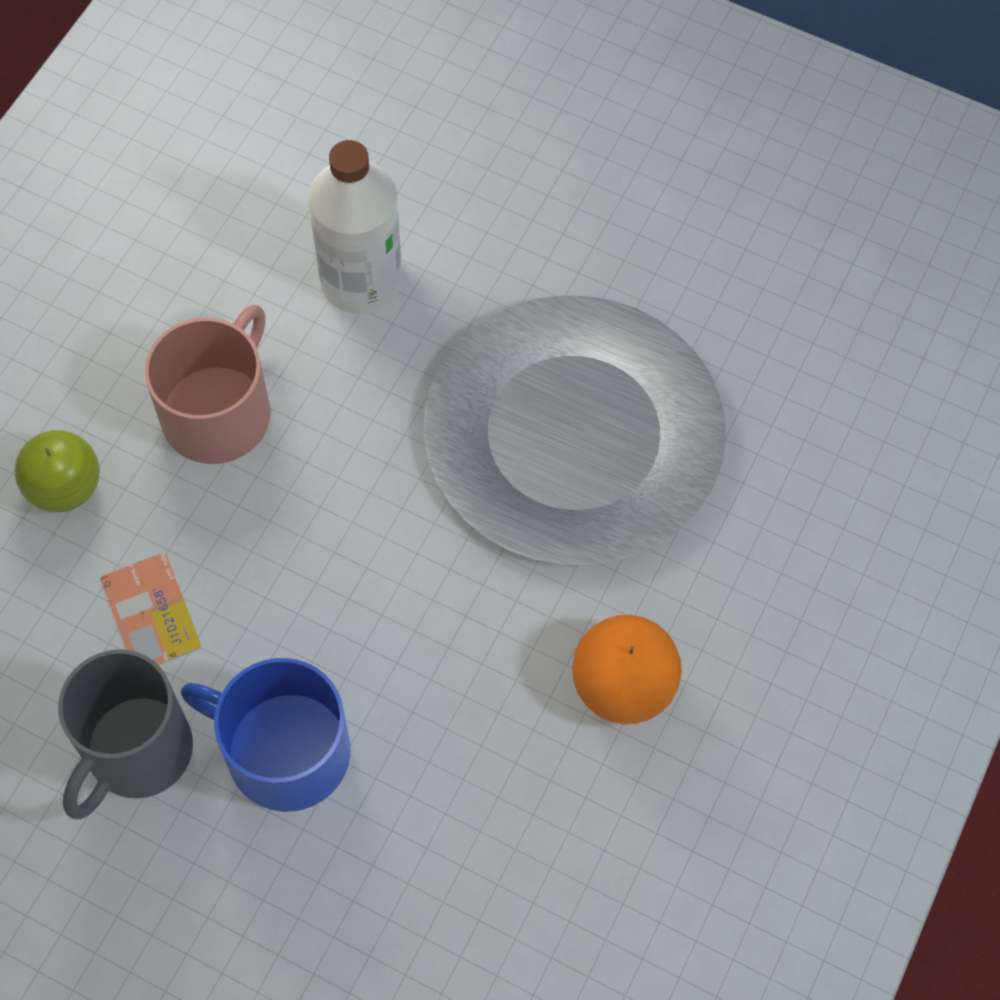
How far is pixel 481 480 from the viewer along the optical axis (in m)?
1.421

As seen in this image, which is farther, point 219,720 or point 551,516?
point 551,516

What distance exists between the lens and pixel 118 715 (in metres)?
1.341

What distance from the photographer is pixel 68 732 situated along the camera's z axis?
1231mm

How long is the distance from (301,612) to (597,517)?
24.3 centimetres

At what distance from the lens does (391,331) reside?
1487 millimetres

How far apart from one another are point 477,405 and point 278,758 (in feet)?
1.080

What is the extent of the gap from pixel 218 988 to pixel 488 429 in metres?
0.480

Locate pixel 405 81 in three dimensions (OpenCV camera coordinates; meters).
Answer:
(-0.084, -0.373, 1.594)

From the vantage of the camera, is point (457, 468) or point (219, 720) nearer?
point (219, 720)

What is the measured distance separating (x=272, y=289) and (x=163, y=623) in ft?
1.008

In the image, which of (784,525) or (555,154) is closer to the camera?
(784,525)

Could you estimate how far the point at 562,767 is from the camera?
133.4 centimetres

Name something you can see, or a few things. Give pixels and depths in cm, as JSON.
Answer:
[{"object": "bottle", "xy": [356, 231], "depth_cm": 138.3}, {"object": "mug", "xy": [210, 384], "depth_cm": 145.9}]

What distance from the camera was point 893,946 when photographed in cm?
128.4

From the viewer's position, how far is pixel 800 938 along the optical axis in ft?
4.215

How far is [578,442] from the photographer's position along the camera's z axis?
4.734 ft

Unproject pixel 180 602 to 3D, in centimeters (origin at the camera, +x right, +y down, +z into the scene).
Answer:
(-24.7, 7.9, 138.3)
